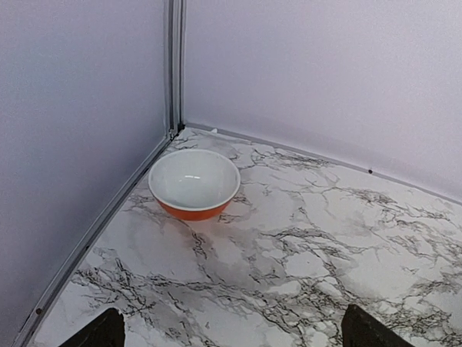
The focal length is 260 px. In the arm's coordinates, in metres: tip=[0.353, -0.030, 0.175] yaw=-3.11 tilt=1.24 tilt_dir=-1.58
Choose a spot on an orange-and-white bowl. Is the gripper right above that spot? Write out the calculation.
Orange-and-white bowl: at (193, 182)
Spot straight below the gripper: below the image
Gap right in the image: about -0.038 m
Gap up in the image: about 0.241 m
Image right, in the arm's axes = (cos(yaw), sin(yaw)) = (cos(-3.11), sin(-3.11)) = (-1.000, -0.032)
Image up, in the arm's axes = (-sin(yaw), cos(yaw)) = (0.032, -1.000)
Move = gap right * image right + gap up * image up = -0.038 * (-1.000, -0.032) + 0.241 * (0.032, -1.000) = (0.046, -0.240) m
New position = tip + move = (0.353, -0.030) + (0.046, -0.240) = (0.399, -0.270) m
Length of the move = sqrt(0.046^2 + (-0.240)^2) = 0.244 m
Lined up (within 0.02 m)? 0.244 >= 0.02, so no
